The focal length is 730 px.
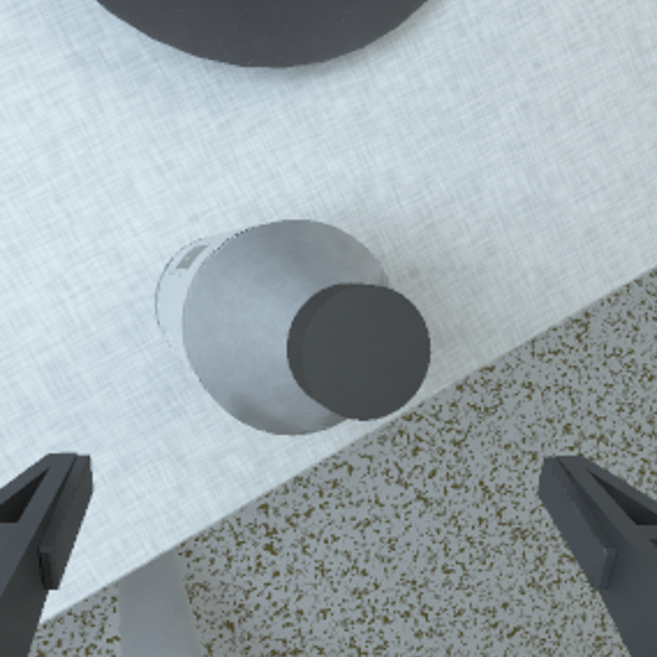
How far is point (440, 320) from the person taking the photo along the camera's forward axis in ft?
1.241

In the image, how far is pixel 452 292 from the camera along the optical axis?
379mm

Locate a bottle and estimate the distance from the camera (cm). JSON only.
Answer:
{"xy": [327, 343], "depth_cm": 15.8}

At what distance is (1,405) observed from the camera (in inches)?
12.48

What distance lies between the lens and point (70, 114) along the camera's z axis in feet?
1.035

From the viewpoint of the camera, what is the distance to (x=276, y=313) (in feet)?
0.593

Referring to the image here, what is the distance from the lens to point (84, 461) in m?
0.115

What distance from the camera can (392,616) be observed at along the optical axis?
1.310 m

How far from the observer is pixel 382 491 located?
1.282 metres
